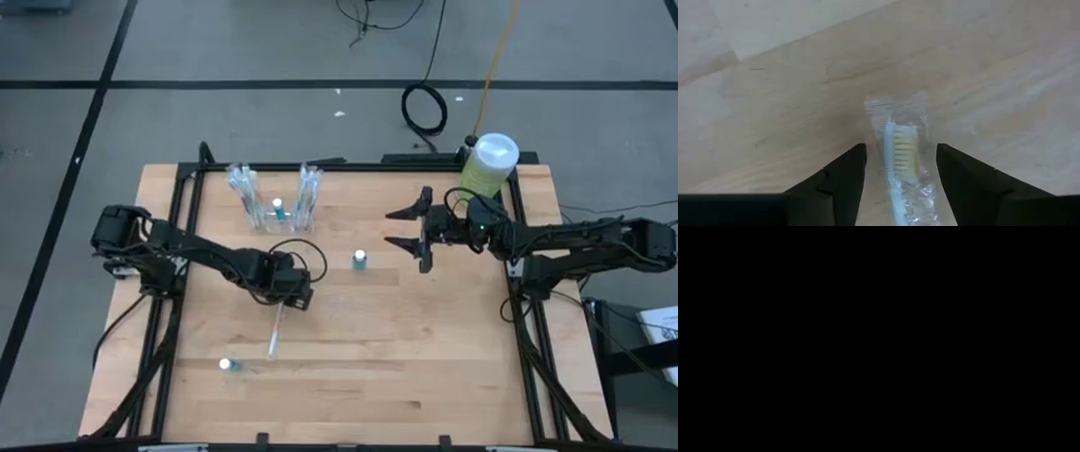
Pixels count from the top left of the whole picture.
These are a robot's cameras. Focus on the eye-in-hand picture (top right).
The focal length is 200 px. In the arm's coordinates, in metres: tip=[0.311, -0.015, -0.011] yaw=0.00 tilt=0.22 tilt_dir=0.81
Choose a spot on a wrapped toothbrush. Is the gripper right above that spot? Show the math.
Wrapped toothbrush: at (903, 164)
Where the gripper would land: (899, 150)
Error right in the image: about 0.001 m
Error up in the image: about -0.007 m
Image right, in the arm's axes = (cos(yaw), sin(yaw)) = (cos(0.00), sin(0.00)) = (1.000, 0.000)
Image up, in the arm's axes = (-sin(yaw), cos(yaw)) = (0.000, 1.000)
Move = error right * image right + error up * image up = 0.001 * (1.000, 0.000) + (-0.007) * (0.000, 1.000) = (0.001, -0.007) m
New position = tip + move = (0.311, -0.015) + (0.001, -0.007) = (0.312, -0.022) m
Distance to move = sqrt(0.001^2 + (-0.007)^2) = 0.007 m
Lined up (within 0.02 m)? 0.007 < 0.02, so yes
